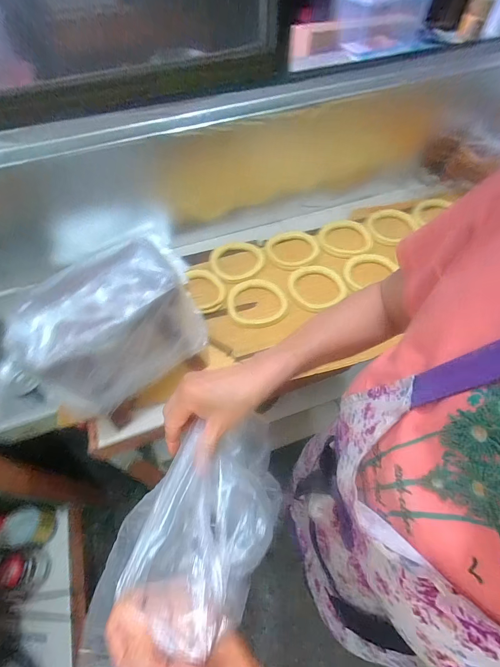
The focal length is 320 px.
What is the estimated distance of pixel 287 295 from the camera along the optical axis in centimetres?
80.9

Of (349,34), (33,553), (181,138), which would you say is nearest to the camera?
(181,138)

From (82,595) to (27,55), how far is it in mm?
2306

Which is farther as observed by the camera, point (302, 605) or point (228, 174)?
point (302, 605)

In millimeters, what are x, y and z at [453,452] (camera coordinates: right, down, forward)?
(132, 77, 206)

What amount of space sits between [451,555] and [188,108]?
35.04 inches

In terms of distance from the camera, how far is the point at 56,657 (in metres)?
0.789

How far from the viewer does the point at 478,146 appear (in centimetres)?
103.5

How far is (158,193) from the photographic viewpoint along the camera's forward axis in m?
0.873

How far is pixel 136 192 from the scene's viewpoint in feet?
2.730

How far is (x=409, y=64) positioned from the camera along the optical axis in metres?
0.855

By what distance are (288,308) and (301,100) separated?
0.529 m

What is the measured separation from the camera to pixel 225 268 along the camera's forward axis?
2.861 ft

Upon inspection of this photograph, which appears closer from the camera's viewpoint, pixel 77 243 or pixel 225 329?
pixel 225 329

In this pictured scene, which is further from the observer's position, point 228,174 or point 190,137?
point 228,174

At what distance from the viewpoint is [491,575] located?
0.182 meters

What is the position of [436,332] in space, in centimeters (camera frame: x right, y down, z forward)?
(14.0, -0.1, 23.7)

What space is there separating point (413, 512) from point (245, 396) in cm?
17.0

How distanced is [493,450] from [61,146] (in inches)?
35.25

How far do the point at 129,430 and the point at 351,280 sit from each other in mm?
635

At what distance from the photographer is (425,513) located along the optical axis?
213 mm

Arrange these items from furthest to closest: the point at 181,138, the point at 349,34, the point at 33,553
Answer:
the point at 349,34 → the point at 33,553 → the point at 181,138

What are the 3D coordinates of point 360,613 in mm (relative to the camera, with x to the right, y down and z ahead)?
(131, 333, 377)
